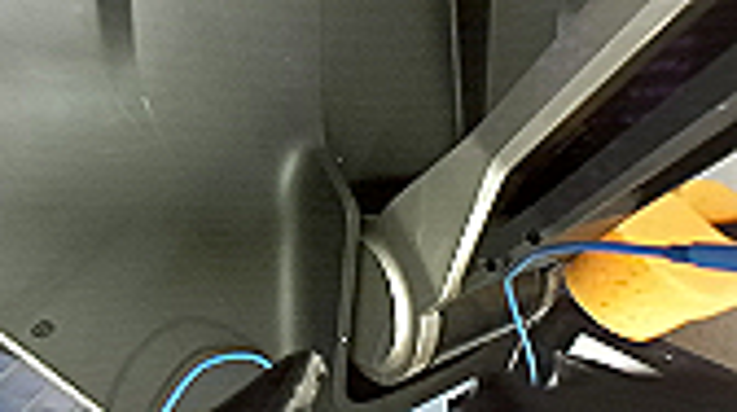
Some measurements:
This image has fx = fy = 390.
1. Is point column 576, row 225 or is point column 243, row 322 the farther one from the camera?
point column 243, row 322
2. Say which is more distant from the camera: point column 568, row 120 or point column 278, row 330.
point column 278, row 330
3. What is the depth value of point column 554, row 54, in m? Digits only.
0.193
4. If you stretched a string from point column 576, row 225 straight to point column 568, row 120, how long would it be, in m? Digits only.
0.055
